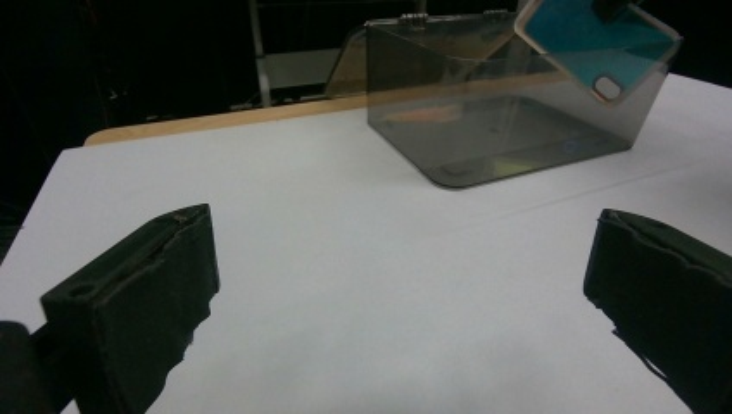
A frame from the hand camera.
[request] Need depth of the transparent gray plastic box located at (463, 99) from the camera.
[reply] 9.9 inches
